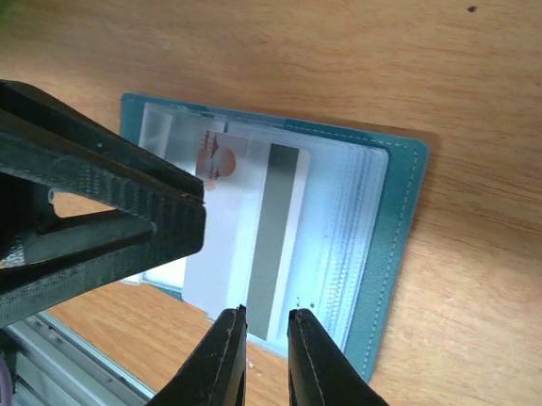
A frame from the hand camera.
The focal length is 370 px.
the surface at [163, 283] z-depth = 19.5 cm.
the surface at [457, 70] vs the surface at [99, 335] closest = The surface at [457, 70].
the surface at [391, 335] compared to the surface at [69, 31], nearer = The surface at [391, 335].
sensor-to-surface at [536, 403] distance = 13.1 cm.
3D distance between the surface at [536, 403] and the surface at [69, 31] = 29.2 cm.
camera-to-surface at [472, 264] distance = 13.4 cm.
